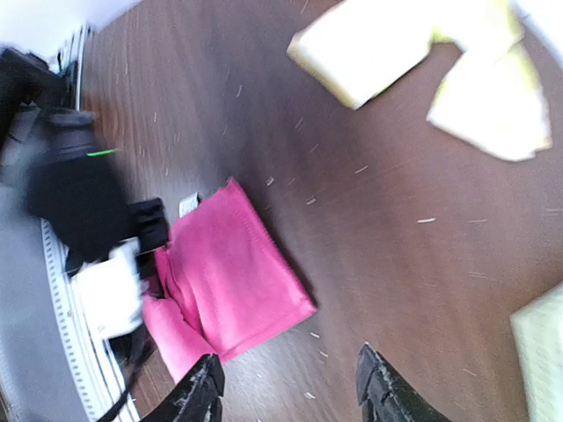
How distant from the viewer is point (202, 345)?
0.27m

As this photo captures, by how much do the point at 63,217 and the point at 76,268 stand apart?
0.394 feet

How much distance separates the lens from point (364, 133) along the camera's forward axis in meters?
0.30

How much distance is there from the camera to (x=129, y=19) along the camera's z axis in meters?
0.46

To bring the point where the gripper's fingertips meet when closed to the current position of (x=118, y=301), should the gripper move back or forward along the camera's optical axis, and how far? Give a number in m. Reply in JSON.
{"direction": "forward", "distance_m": 0.089}

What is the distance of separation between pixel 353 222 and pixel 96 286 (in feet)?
0.77

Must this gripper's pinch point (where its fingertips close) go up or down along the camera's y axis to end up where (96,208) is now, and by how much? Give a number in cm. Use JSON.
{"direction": "up", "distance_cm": 5.5}

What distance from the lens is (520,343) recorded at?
221 millimetres

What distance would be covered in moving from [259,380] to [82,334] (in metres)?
0.28

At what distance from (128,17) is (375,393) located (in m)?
0.69

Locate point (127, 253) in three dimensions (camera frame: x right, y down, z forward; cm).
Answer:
(-12.0, 3.3, 20.2)

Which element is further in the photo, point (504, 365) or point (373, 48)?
point (373, 48)

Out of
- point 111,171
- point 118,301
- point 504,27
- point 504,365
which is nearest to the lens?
point 111,171

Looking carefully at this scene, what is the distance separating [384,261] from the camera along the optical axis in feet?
0.90

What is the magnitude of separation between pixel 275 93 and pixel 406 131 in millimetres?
157

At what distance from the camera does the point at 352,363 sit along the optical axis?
26.4cm

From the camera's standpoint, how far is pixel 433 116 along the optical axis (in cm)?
28.3

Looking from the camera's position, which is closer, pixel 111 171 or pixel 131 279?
pixel 111 171

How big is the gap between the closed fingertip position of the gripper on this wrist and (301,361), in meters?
0.21

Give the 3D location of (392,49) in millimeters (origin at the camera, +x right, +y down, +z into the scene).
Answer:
(126, -188, 301)

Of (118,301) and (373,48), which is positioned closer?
(118,301)

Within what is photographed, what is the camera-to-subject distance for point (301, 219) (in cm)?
30.3

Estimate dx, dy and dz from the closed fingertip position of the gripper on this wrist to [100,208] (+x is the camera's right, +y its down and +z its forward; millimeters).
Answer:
(-94, -55, 37)

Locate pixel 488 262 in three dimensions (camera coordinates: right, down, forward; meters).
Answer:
(0.203, 0.053, 0.248)

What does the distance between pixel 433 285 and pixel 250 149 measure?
24.2 centimetres

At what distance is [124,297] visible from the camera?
18.2cm

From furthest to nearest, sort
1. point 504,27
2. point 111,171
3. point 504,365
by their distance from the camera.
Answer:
point 504,27
point 504,365
point 111,171
